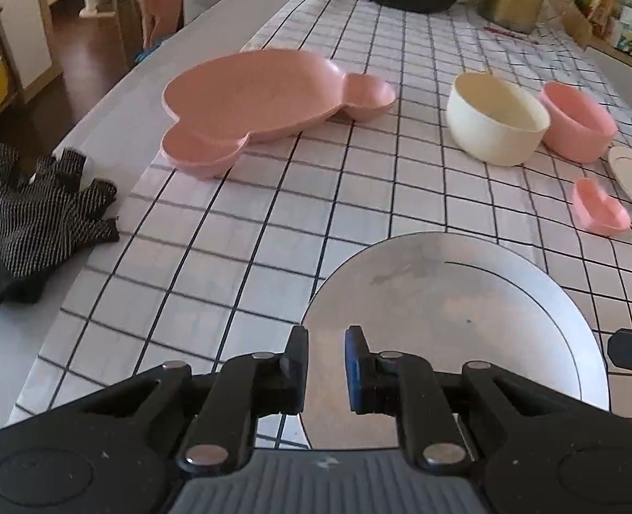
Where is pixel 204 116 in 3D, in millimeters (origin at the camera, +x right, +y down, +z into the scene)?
(-109, -135, 367)

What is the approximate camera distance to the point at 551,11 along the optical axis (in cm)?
78.4

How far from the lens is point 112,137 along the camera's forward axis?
35.2cm

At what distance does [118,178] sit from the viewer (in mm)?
319

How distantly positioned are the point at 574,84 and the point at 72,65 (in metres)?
2.457

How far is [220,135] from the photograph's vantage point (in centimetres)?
35.6

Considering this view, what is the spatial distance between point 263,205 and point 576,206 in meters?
0.301

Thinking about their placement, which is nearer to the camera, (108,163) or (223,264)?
(223,264)

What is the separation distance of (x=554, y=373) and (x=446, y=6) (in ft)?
2.394

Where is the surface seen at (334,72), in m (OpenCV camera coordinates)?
(0.019, -0.200, 0.407)

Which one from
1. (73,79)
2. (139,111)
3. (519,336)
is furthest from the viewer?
(73,79)

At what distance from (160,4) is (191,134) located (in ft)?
3.239

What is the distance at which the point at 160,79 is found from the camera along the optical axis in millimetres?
423

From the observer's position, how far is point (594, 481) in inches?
1.77

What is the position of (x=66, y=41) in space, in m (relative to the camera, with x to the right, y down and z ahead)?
(-1.726, -1.442, 2.094)

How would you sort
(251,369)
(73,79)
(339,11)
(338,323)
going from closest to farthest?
(251,369)
(338,323)
(339,11)
(73,79)

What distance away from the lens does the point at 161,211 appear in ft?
0.986

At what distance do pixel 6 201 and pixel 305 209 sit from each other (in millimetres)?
243

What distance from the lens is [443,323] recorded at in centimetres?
25.6

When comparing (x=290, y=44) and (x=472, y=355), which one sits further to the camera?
(x=290, y=44)

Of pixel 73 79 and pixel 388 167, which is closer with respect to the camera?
pixel 388 167

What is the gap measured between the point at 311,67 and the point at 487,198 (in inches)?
9.39

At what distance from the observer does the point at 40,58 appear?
160.2cm
